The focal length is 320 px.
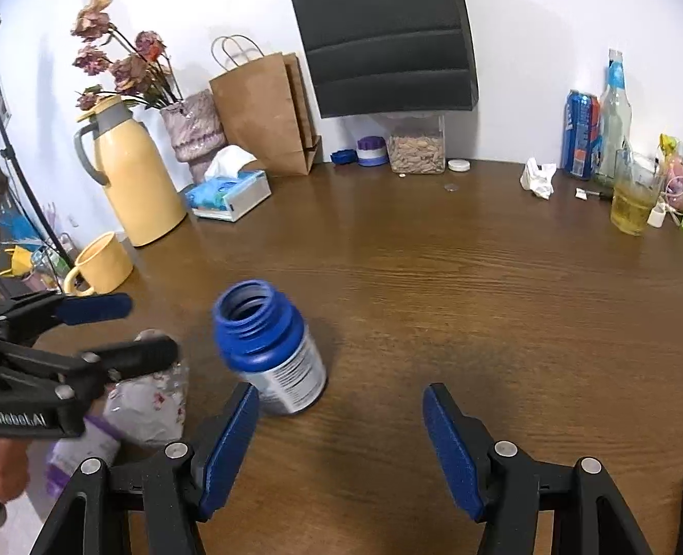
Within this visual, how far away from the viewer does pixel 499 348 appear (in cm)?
23.5

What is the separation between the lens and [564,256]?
11.89 inches

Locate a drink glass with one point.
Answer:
(632,202)

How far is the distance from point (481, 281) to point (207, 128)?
629 mm

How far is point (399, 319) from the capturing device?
0.924ft

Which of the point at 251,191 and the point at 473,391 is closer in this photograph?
the point at 473,391

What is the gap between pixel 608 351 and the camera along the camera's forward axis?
0.203m

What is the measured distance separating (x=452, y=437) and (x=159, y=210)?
61.8cm

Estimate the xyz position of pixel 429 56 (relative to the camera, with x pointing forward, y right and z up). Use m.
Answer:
(0.348, 0.120, 0.309)

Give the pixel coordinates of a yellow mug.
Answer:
[103, 264]

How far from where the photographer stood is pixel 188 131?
586 mm

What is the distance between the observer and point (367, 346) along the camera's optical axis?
0.870ft

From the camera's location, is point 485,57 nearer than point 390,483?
No

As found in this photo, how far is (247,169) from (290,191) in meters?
0.088

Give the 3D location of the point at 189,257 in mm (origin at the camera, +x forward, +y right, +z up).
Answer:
(456, -237, 35)

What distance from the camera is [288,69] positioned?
522 millimetres

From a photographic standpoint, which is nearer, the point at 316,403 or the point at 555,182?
the point at 316,403

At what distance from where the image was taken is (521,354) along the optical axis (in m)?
0.225

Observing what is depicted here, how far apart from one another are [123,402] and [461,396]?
0.256 m
